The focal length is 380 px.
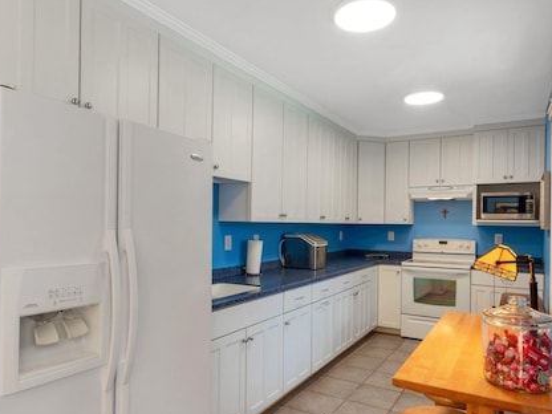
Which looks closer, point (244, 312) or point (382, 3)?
point (382, 3)

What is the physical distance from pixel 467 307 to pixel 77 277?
3.91 metres

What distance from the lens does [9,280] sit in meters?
1.17

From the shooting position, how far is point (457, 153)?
14.6ft

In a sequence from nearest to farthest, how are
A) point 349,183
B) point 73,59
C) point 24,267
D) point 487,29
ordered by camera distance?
point 24,267 → point 73,59 → point 487,29 → point 349,183

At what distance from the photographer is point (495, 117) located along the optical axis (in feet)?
13.1

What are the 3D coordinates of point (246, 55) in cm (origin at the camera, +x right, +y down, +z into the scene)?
(-20, -103, 267)

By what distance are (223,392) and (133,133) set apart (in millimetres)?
1517

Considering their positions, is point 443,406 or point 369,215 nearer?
point 443,406

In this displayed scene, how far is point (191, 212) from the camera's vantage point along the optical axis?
178cm

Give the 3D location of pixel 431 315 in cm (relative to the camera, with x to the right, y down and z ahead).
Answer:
(175, 121, 418)

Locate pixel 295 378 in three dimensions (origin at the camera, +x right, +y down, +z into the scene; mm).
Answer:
(152, 1307, 2884)

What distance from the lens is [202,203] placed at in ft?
6.07

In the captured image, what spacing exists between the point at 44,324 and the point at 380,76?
2.67 metres

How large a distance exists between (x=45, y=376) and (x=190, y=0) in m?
1.82

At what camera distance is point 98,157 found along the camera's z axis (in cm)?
141

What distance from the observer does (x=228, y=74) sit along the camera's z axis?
2.72 metres

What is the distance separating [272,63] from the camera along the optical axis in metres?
2.80

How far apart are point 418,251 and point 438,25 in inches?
127

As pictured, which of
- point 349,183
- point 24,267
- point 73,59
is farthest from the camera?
point 349,183

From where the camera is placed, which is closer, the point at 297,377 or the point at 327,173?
the point at 297,377

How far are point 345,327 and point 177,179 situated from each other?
2652mm

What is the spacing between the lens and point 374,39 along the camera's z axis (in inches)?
93.0
